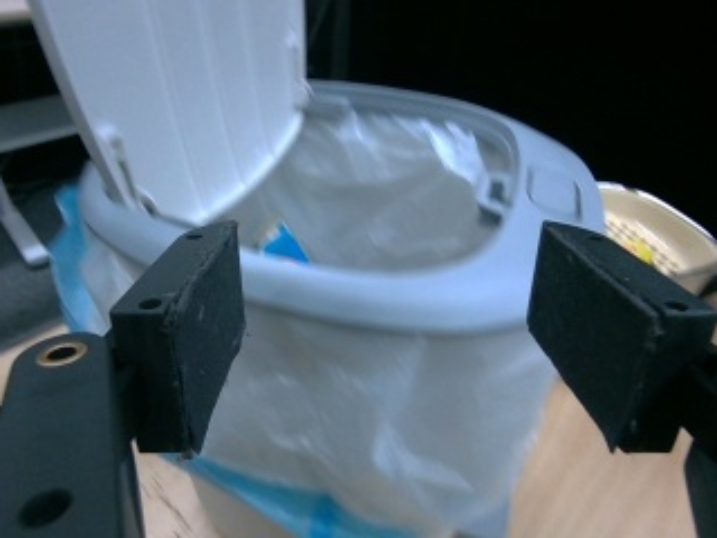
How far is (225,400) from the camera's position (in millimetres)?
168

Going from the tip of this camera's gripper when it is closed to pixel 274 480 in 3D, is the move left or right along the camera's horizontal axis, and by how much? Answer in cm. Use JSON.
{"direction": "left", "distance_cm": 4.1}

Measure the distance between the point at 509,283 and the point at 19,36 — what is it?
2160 mm

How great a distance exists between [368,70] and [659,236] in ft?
4.443

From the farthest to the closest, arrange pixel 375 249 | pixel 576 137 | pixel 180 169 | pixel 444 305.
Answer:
pixel 576 137, pixel 375 249, pixel 180 169, pixel 444 305

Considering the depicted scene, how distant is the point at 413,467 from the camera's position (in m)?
0.162

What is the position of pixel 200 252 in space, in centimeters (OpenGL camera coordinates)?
(-2.9, 0.3, -8.9)

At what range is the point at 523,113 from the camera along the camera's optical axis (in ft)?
4.480

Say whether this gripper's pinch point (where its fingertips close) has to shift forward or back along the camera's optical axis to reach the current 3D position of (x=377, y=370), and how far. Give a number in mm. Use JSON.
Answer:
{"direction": "forward", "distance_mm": 36}

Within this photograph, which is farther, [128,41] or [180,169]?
[180,169]

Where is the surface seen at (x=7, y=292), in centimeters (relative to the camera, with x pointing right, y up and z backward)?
(-108.1, -7.3, -147.9)

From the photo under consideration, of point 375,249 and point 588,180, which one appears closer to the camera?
point 588,180

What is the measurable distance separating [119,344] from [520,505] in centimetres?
35.1

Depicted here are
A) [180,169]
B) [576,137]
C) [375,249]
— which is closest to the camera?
[180,169]

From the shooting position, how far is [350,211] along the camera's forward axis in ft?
1.062

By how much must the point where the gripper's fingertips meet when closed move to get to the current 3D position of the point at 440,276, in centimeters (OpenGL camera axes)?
(1.6, 0.0, -3.4)

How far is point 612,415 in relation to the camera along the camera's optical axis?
0.079 meters

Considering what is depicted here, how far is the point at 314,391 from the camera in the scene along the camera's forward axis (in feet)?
0.516

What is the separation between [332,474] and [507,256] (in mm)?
95

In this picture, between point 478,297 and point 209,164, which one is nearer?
point 478,297

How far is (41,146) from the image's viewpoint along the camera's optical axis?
6.415 ft

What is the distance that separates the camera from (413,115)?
11.01 inches

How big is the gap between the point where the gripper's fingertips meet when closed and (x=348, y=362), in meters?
0.047

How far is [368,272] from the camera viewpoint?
0.336m

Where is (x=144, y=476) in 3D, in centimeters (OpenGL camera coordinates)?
(-15.5, -15.0, -34.8)

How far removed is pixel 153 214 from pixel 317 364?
3.24 inches

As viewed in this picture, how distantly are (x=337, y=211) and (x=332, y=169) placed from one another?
0.111ft
